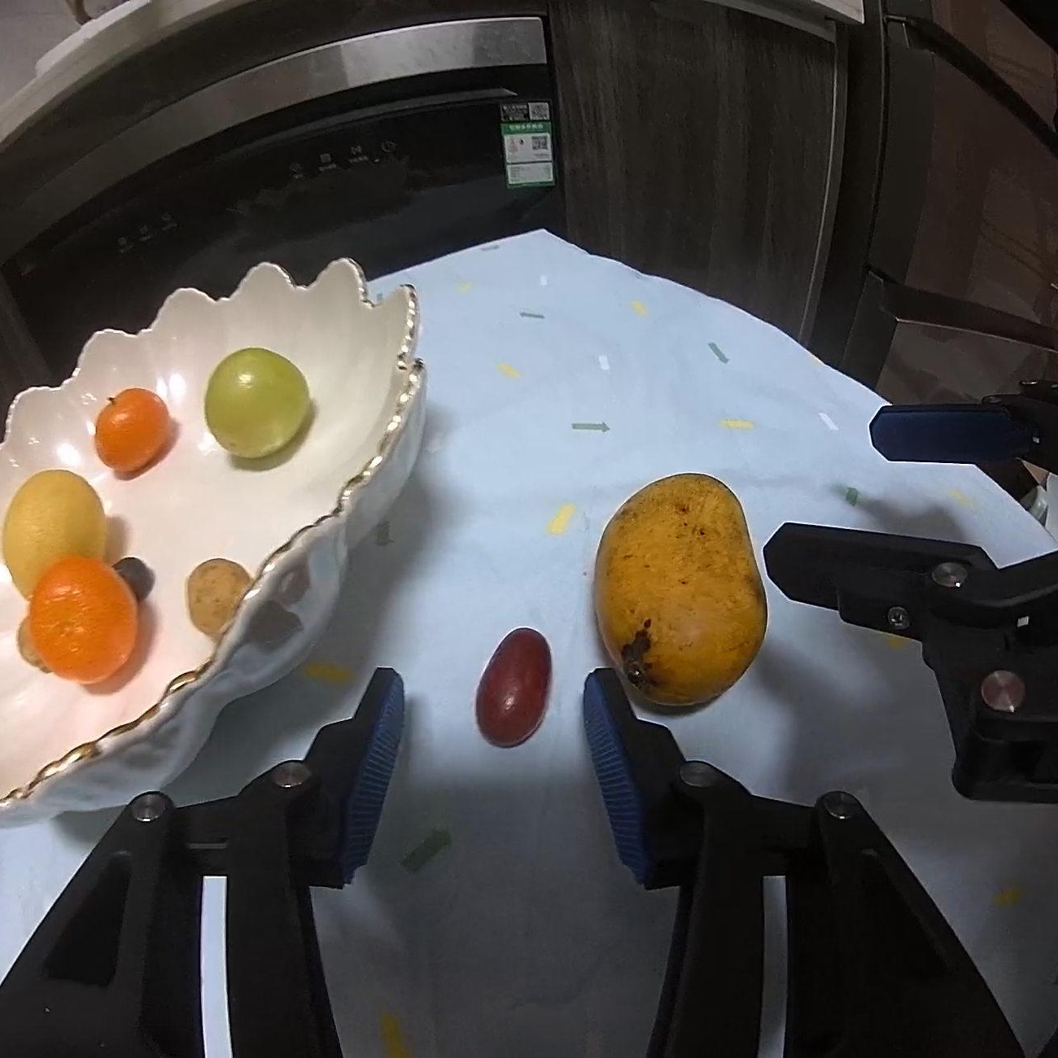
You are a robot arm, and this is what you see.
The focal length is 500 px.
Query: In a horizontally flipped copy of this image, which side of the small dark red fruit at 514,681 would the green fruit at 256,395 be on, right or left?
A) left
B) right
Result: B
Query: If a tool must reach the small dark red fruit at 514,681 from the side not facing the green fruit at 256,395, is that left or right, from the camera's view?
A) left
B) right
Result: B
